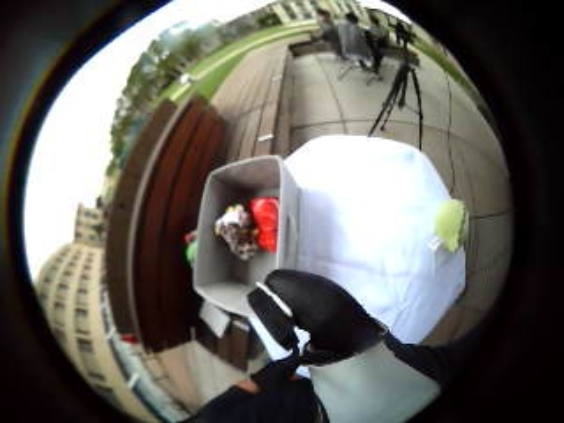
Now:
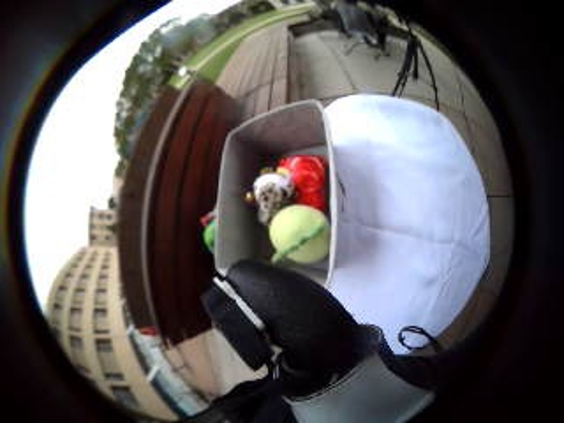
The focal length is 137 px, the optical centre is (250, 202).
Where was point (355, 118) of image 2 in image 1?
[325, 159]
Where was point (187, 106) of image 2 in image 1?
[181, 123]
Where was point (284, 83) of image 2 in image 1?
[274, 109]
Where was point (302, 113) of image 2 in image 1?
[268, 165]
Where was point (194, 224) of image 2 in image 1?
[179, 239]
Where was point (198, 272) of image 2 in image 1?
[182, 285]
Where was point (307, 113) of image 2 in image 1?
[272, 165]
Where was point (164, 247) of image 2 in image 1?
[149, 259]
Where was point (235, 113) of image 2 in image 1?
[226, 133]
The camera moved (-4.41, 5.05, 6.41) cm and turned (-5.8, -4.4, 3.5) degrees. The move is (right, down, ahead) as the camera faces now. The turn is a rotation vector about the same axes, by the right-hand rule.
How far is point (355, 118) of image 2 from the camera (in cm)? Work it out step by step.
In image 1: (325, 159)
Lens distortion: too large to triangulate
Estimated depth ~ 28.7 cm
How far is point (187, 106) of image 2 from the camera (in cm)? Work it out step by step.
In image 1: (181, 123)
Lens distortion: too large to triangulate
Estimated depth ~ 86.7 cm
